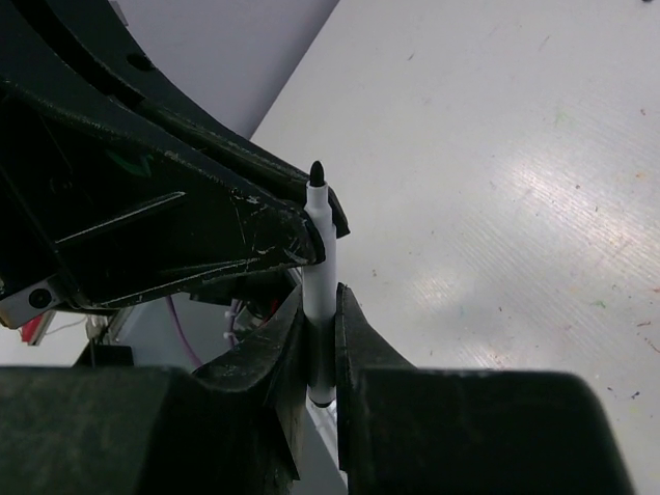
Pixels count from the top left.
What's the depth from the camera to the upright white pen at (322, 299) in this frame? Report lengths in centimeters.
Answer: ~11.2 cm
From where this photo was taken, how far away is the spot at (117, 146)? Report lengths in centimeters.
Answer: ~10.1 cm
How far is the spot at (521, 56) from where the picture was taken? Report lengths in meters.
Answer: ~0.414 m
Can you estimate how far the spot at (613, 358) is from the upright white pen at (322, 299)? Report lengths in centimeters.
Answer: ~30.1 cm
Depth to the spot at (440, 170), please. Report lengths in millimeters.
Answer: ~449 mm
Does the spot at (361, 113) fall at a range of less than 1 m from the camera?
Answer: yep
